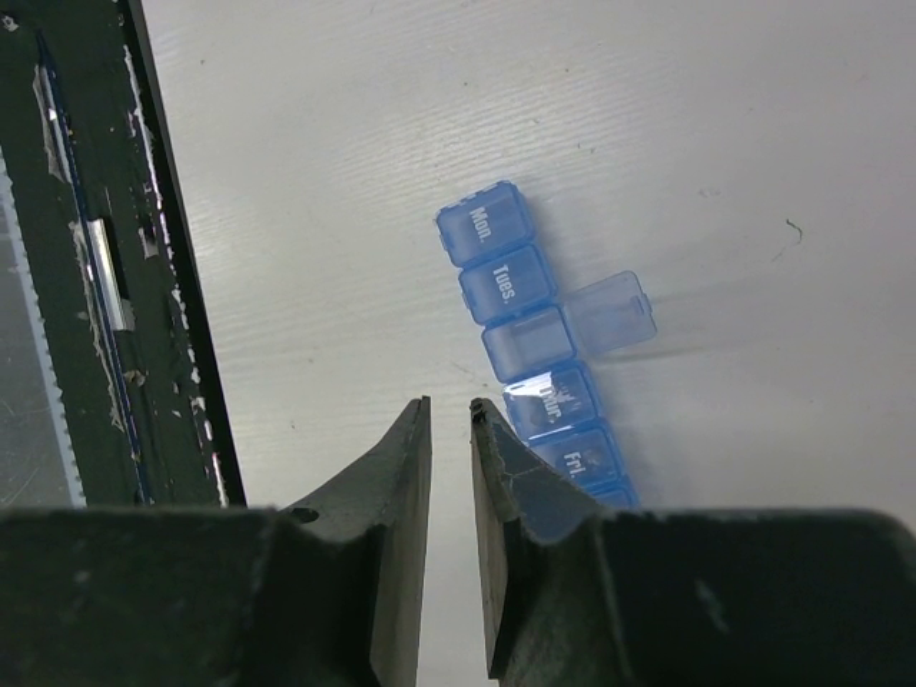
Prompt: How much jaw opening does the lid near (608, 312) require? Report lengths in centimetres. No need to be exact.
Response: I'd put it at 3 centimetres.

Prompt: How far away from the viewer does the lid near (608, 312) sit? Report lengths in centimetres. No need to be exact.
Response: The depth is 22 centimetres.

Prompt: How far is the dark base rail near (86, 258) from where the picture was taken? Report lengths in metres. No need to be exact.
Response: Looks like 0.34 metres.

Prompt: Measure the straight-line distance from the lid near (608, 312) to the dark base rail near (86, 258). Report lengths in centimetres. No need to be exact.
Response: They're about 32 centimetres apart.

